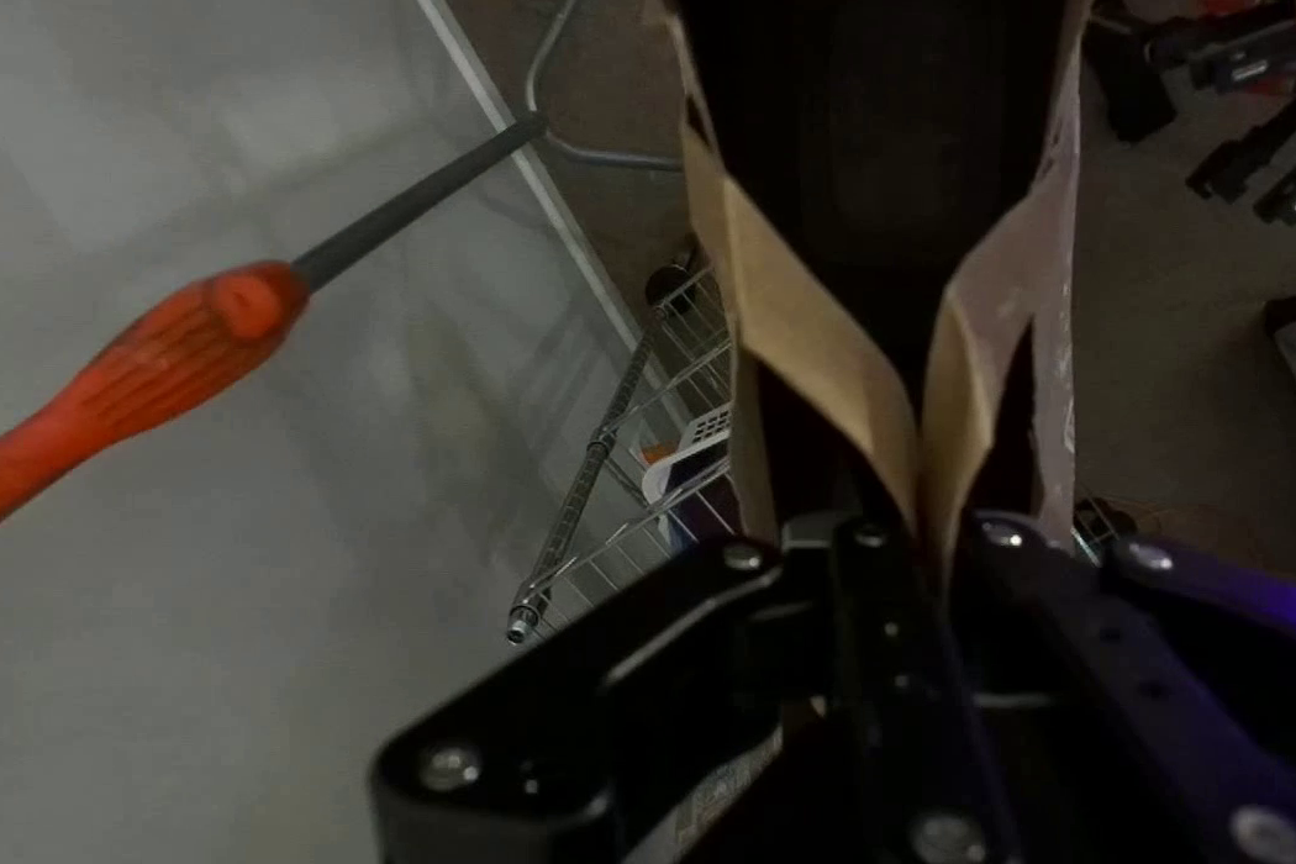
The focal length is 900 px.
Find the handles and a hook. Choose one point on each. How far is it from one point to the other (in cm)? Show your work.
Handles: at (922, 456), depth ≈ 14.0 cm
Hook: at (168, 372), depth ≈ 21.6 cm
Offset across the image ≈ 16.5 cm
Depth offset = 21.6 - 14.0 = 7.6 cm
Straight-line distance = √(offset across the image² + depth offset²) = √(16.5² + 7.6²) = 18.2 cm
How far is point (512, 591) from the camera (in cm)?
98.5
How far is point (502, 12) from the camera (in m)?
1.47
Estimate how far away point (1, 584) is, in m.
0.56
